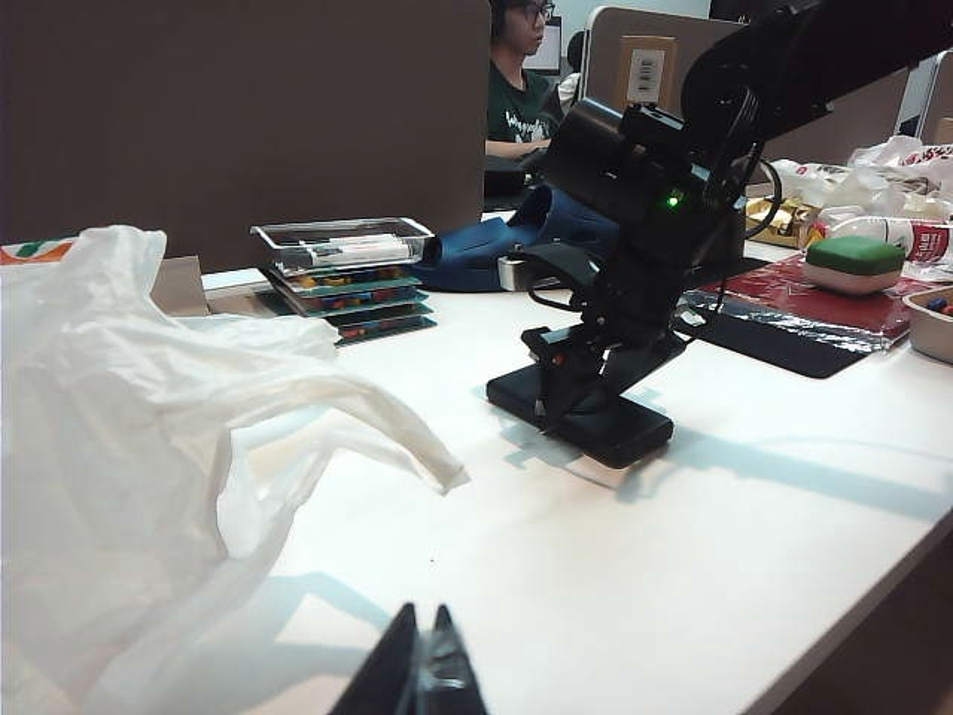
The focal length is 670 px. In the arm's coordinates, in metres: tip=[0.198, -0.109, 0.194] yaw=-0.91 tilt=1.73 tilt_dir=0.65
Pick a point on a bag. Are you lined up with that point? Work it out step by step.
Bag: at (146, 522)
Spot straight below the gripper: below the picture
Error right in the picture ~ -0.112 m
Error up in the picture ~ 0.126 m
Picture right, in the arm's axes = (cos(yaw), sin(yaw)) = (cos(-0.91), sin(-0.91)) = (0.614, -0.790)
Picture up, in the arm's axes = (-sin(yaw), cos(yaw)) = (0.790, 0.614)
Move = error right * picture right + error up * picture up = -0.112 * (0.614, -0.790) + 0.126 * (0.790, 0.614) = (0.031, 0.166) m
New position = tip + move = (0.198, -0.109) + (0.031, 0.166) = (0.229, 0.057) m
Length of the move = sqrt(0.031**2 + 0.166**2) = 0.169 m
Lined up (within 0.02 m)? 0.169 >= 0.02, so no
